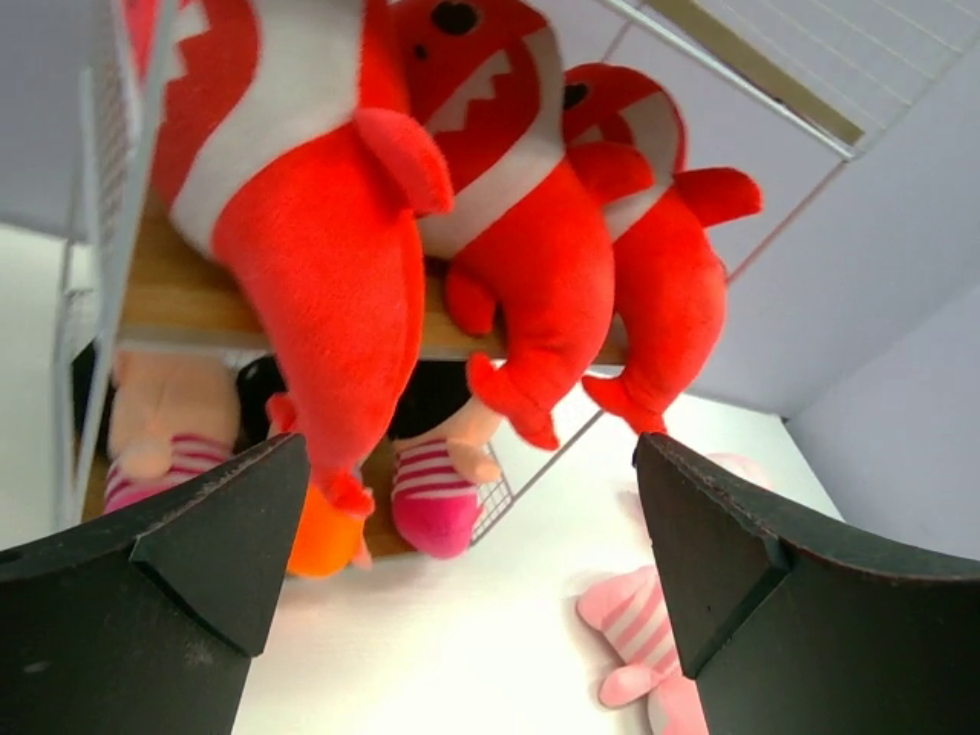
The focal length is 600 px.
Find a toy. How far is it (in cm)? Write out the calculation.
Pixel: (668, 267)
Edges: (657, 84), (680, 392)
Size in pixels = √((680 - 657)² + (392 - 84)²) = 309 px
Physical size ≈ 17.2 cm
Depth = focal length · physical size / size in pixels = 600 · 17.2 / 309 = 33.4 cm
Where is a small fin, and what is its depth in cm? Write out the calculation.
Pixel: (720, 195)
Edges: (712, 168), (727, 221)
Size in pixels = √((727 - 712)² + (221 - 168)²) = 55 px
Physical size ≈ 2.9 cm
Depth = focal length · physical size / size in pixels = 600 · 2.9 / 55 = 31.6 cm
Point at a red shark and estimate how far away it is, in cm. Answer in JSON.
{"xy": [297, 169], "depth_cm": 18.2}
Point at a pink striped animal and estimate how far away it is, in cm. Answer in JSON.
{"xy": [623, 605], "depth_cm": 50.5}
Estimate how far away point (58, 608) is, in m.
0.06
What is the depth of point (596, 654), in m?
0.52
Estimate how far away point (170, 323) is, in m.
0.22
